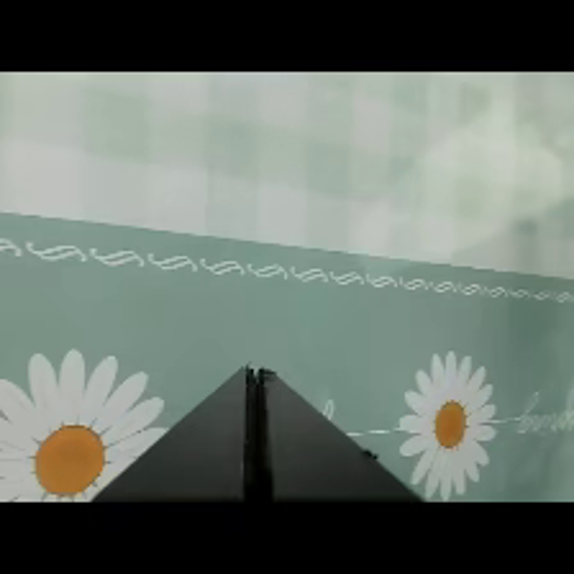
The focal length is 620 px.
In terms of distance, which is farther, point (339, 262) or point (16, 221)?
point (339, 262)

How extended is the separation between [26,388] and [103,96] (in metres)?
0.167

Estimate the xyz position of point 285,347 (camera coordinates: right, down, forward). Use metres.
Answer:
(0.012, 0.034, 0.415)

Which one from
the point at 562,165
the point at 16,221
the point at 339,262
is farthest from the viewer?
the point at 562,165

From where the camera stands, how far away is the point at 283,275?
0.414 m

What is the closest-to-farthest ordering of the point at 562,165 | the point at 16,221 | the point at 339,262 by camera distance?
1. the point at 16,221
2. the point at 339,262
3. the point at 562,165

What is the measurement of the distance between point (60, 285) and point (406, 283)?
26.3cm

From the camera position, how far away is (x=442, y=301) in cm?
50.0

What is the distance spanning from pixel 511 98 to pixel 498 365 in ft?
0.776

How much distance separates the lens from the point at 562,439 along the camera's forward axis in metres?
0.594

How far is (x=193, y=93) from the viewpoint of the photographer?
37.7cm

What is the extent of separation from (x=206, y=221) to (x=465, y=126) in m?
0.260

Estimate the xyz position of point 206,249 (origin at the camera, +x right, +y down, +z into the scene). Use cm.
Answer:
(-3.8, -2.9, 38.2)

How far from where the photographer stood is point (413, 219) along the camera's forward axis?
1.584 ft

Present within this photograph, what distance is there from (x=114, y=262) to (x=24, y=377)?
0.259 feet

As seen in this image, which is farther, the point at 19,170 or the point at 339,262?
the point at 339,262

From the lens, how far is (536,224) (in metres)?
0.571

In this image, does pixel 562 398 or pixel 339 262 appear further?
pixel 562 398

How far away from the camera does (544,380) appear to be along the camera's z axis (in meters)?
0.578

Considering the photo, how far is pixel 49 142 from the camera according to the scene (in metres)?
0.330

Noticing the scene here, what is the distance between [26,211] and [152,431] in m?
0.143

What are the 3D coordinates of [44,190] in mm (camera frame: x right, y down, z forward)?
(-119, -57, 329)

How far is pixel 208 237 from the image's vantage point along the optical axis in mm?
383
